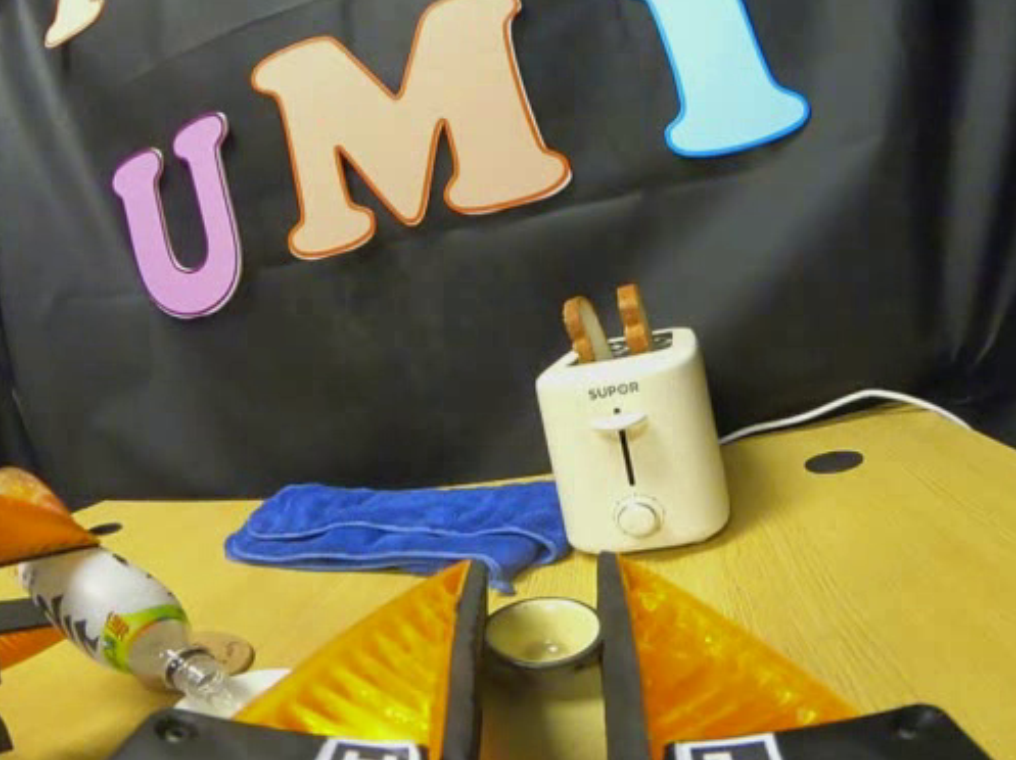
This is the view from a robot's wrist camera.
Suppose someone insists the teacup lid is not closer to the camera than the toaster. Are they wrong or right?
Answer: wrong
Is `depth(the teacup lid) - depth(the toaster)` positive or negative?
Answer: negative
